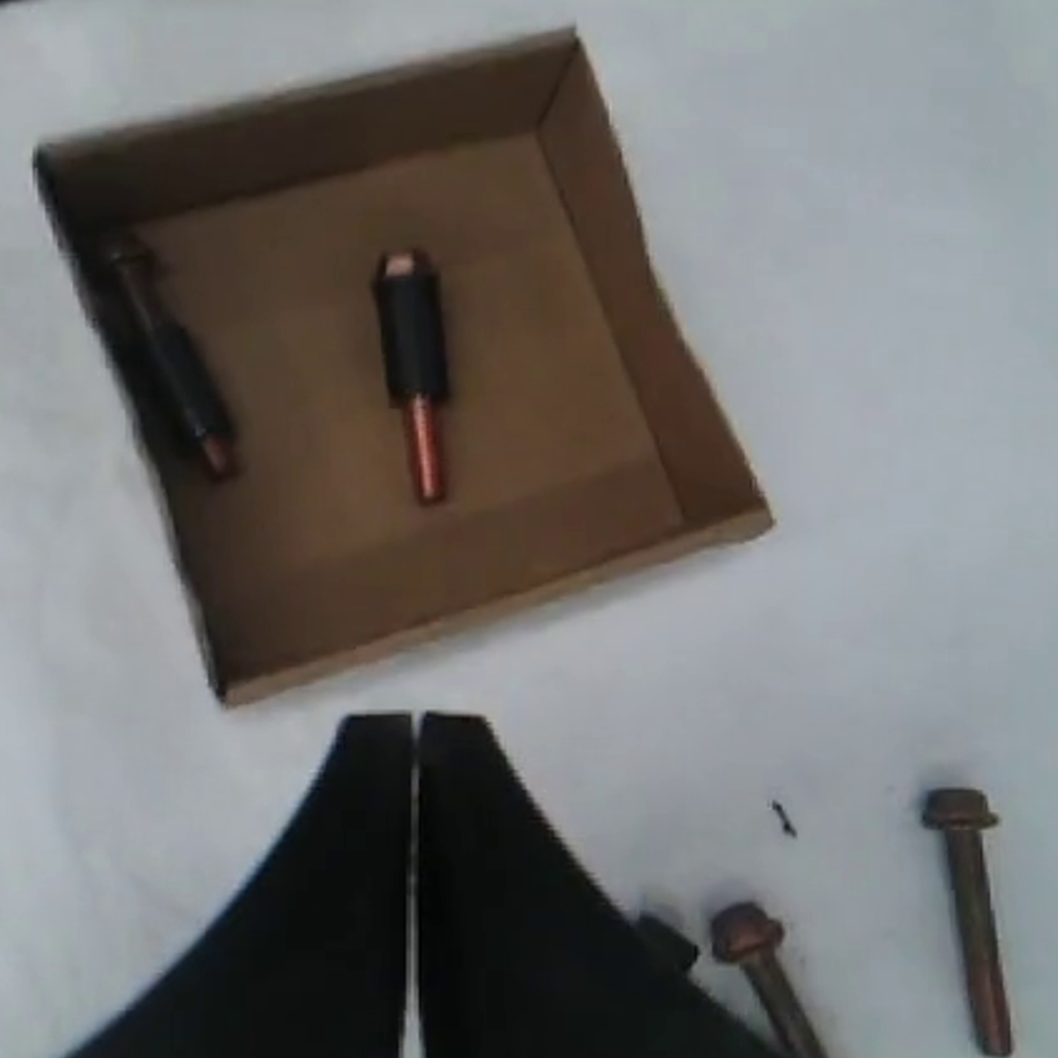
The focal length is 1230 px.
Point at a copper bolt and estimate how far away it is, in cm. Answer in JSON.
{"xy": [953, 811], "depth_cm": 36.4}
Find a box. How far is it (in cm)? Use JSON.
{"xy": [597, 467], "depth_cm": 37.9}
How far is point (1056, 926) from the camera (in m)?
0.374
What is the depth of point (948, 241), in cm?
42.2
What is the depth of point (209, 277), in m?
0.371
